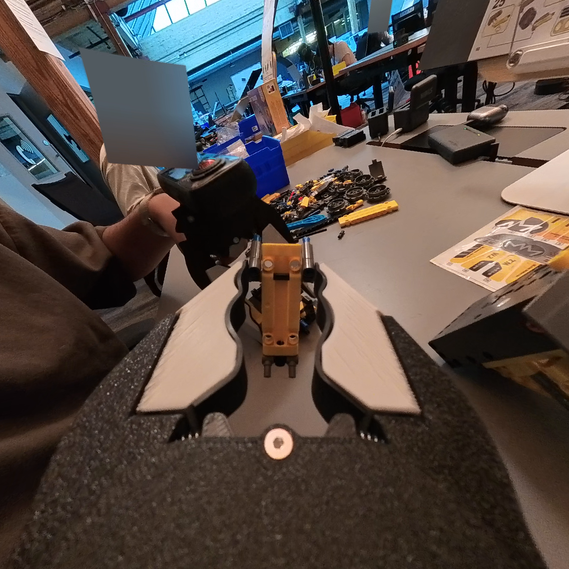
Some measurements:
Point (52, 27) further away than the yellow beam assembly at (281, 304)? Yes
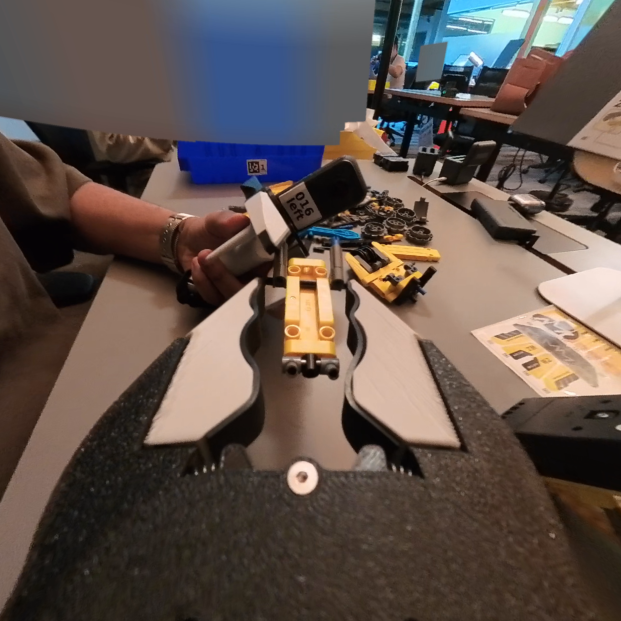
Point (59, 425) further away than the grey table at (128, 333)? No
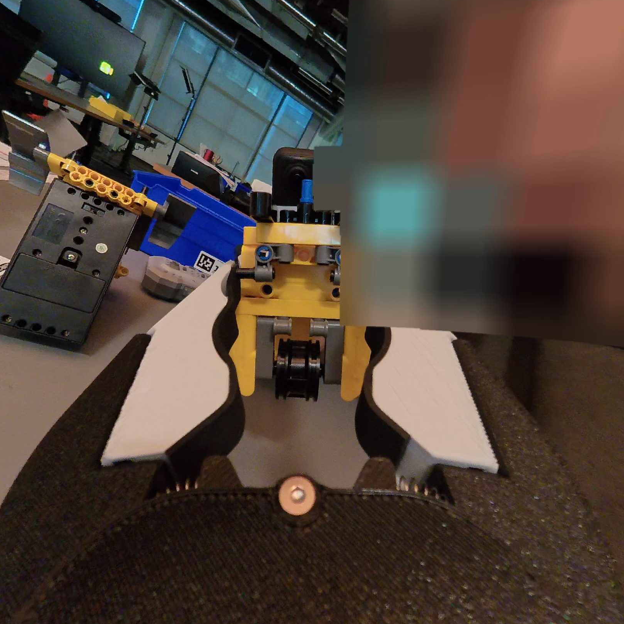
The small black wheel at (296, 369) further away than point (563, 416)? No
